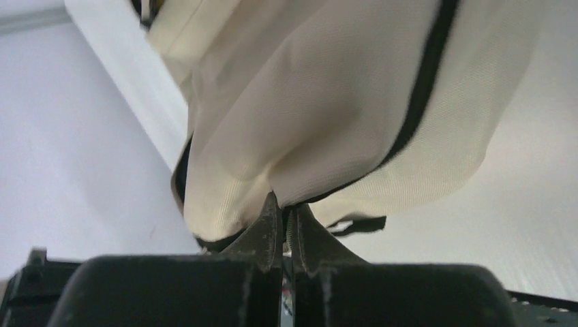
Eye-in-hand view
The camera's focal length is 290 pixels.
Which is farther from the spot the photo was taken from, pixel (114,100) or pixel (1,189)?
As for pixel (114,100) and pixel (1,189), the farther away is pixel (114,100).
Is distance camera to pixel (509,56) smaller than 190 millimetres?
Yes
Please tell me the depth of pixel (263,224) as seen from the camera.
The camera depth at pixel (263,224) is 100 millimetres.
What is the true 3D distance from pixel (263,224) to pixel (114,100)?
From pixel (263,224) to pixel (114,100) it is 857 millimetres.
